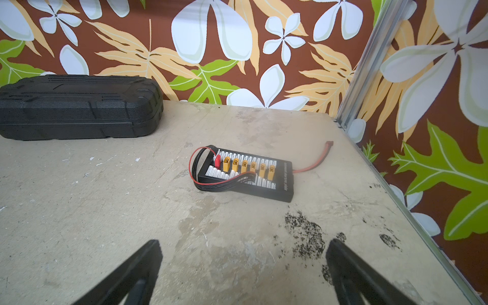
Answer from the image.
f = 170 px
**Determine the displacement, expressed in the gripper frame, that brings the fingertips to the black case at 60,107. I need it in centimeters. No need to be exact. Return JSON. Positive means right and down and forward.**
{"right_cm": -29, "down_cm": -3, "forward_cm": 21}

